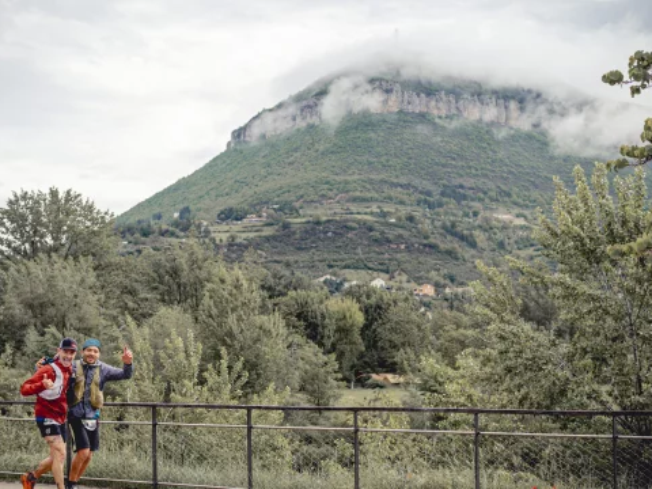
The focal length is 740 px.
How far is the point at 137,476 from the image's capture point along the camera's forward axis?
9669mm

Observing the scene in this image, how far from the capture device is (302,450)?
14736 millimetres

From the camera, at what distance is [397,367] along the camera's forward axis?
3078 inches

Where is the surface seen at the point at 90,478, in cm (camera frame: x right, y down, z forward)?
(-312, 310, 966)

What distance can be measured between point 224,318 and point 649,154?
33539mm

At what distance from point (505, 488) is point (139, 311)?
40.8m

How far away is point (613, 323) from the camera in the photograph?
15.7 meters

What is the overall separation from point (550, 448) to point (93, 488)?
704 centimetres

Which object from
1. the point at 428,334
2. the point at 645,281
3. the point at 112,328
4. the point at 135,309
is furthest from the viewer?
the point at 428,334

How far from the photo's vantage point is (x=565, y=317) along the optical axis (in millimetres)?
16026

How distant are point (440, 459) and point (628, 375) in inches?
232

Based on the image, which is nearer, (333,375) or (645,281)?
(645,281)

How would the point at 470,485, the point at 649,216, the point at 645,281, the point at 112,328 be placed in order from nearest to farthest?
the point at 649,216, the point at 470,485, the point at 645,281, the point at 112,328

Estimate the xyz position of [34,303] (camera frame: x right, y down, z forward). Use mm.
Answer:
(-14832, 3010, 37011)

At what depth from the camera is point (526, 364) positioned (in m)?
16.5

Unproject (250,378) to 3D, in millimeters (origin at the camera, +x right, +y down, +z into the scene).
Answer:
(-3837, 6797, 37425)

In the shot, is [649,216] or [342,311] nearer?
[649,216]

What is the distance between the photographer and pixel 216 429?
1256cm

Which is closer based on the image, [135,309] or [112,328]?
[112,328]

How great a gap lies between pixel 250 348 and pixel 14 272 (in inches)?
508

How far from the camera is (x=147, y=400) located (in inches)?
1005

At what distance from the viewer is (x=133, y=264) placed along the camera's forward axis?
52.6 m

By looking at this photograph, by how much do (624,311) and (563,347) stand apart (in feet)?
4.79
